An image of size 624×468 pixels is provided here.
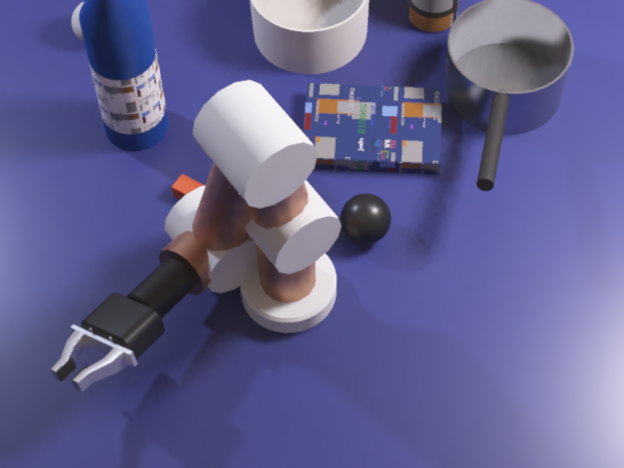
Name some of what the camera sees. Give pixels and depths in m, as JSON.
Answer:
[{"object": "pot", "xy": [507, 62], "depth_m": 1.992}]

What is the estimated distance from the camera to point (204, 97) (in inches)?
77.69

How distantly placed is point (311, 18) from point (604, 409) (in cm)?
72.4

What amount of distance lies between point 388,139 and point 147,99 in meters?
0.33

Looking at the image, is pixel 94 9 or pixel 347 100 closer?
pixel 94 9

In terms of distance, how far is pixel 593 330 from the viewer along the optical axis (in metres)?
1.76

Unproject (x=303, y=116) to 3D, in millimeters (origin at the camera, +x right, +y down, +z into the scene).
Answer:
(-12, -164, 1952)

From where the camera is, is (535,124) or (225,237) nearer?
(225,237)

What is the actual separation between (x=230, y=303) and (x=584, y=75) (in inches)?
24.15

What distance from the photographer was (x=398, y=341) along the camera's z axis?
1758 millimetres

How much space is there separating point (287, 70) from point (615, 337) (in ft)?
1.98

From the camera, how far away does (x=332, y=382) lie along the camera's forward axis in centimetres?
172.9

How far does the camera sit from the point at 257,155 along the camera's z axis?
143.9 cm

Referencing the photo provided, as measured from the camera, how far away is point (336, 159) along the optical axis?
74.07 inches

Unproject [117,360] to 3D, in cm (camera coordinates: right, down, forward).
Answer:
(-22.5, 14.6, 161.7)

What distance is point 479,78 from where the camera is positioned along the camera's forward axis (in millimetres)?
1978

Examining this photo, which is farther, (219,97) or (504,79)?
(504,79)

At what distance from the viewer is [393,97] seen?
1936mm
